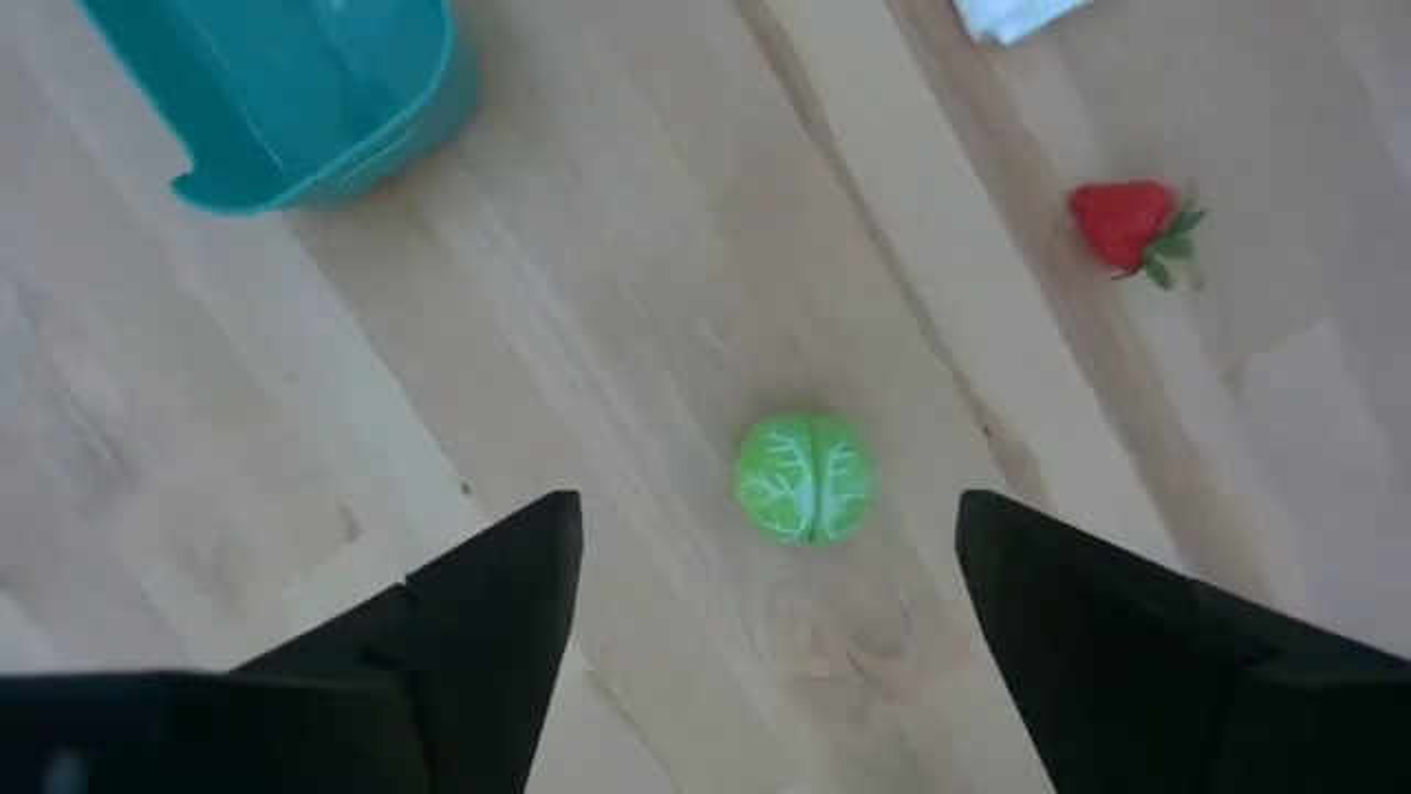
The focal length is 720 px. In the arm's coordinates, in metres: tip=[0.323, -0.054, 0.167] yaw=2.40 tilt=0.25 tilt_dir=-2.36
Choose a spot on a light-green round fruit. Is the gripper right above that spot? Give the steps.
Light-green round fruit: at (803, 477)
Where the gripper would land: (733, 407)
Offset right in the image ≈ 0.023 m
Offset up in the image ≈ -0.021 m
Image right, in the arm's axes = (cos(yaw), sin(yaw)) = (cos(2.40), sin(2.40)) = (-0.737, 0.675)
Image up, in the arm's axes = (-sin(yaw), cos(yaw)) = (-0.675, -0.737)
Move = offset right * image right + offset up * image up = 0.023 * (-0.737, 0.675) + (-0.021) * (-0.675, -0.737) = (-0.003, 0.031) m
Target = tip + move = (0.323, -0.054) + (-0.003, 0.031) = (0.320, -0.023) m
Distance to move = sqrt((-0.003)^2 + 0.031^2) = 0.031 m
Lined up (within 0.02 m)? 0.031 >= 0.02, so no
